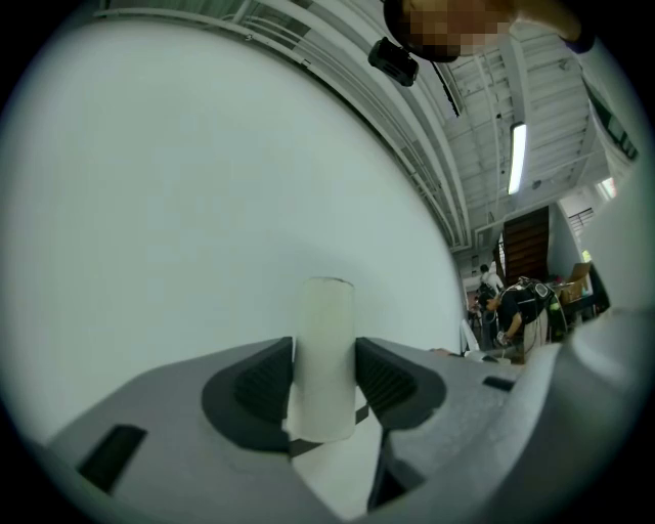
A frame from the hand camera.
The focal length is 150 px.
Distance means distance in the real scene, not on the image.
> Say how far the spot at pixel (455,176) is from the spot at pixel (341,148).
172.8 cm
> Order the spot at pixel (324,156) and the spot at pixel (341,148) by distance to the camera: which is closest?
the spot at pixel (324,156)
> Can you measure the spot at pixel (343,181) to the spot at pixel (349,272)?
28.4 cm
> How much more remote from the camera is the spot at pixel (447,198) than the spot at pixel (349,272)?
130.8 cm
